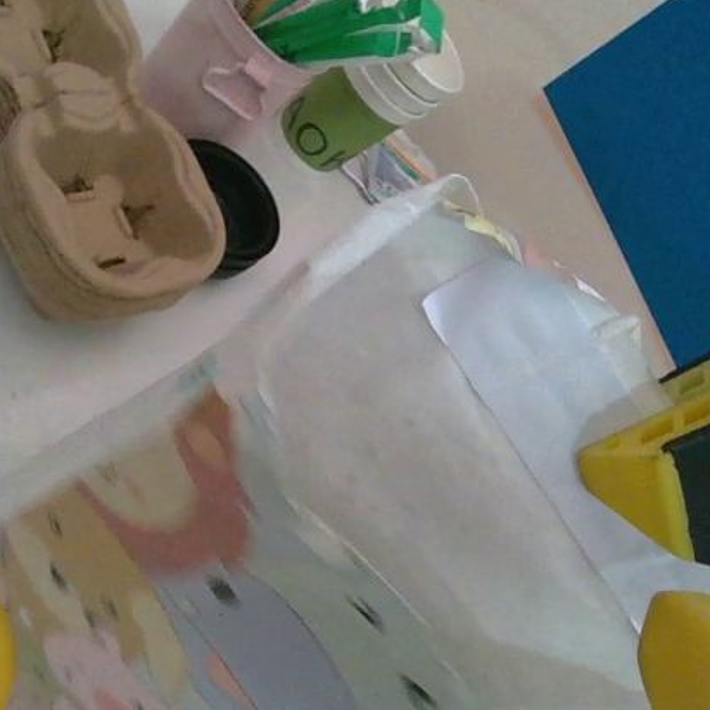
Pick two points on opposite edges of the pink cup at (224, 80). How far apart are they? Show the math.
Actual span: about 8.0 cm
Edges: (173, 23), (259, 119)
Span in the image = sqrt((259 - 173)^2 + (119 - 23)^2) = 129 px
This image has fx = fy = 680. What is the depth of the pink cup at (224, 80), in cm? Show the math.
Depth = focal length * actual span / span in the image = 680 * 8.0 / 129 = 42.2 cm
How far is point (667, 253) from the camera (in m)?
0.66
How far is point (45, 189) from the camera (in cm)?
30.9
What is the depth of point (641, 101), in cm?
64.9
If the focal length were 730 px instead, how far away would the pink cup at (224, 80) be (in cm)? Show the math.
Depth = focal length * actual span / span in the image = 730 * 8.0 / 129 = 45.3 cm
